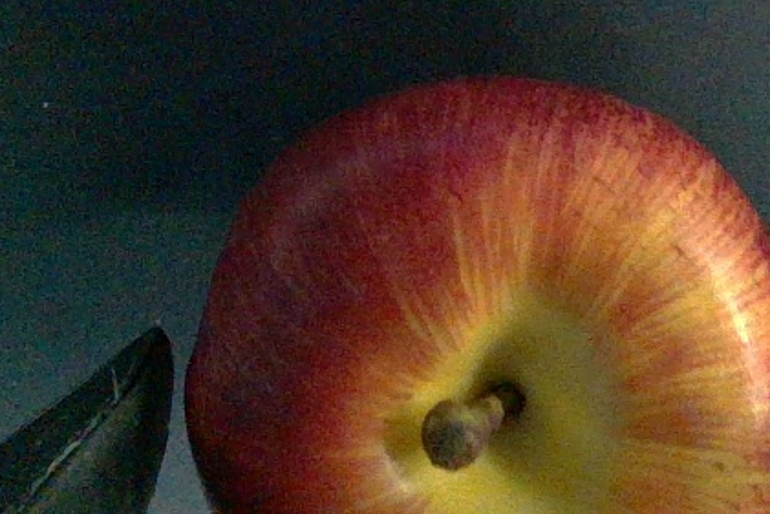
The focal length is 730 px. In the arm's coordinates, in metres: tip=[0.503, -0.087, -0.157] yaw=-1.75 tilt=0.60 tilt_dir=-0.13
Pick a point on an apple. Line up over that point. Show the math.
Apple: at (377, 280)
Where the gripper would land: (468, 360)
Error right in the image ~ -0.011 m
Error up in the image ~ 0.011 m
Image right, in the arm's axes = (cos(yaw), sin(yaw)) = (cos(-1.75), sin(-1.75)) = (-0.178, -0.984)
Image up, in the arm's axes = (-sin(yaw), cos(yaw)) = (0.984, -0.178)
Move = error right * image right + error up * image up = -0.011 * (-0.178, -0.984) + 0.011 * (0.984, -0.178) = (0.013, 0.009) m
Goal = tip + move = (0.503, -0.087) + (0.013, 0.009) = (0.516, -0.078) m
Distance to move = sqrt(0.013**2 + 0.009**2) = 0.016 m
Lined up to begin with (within 0.02 m)? 0.016 < 0.02, so yes
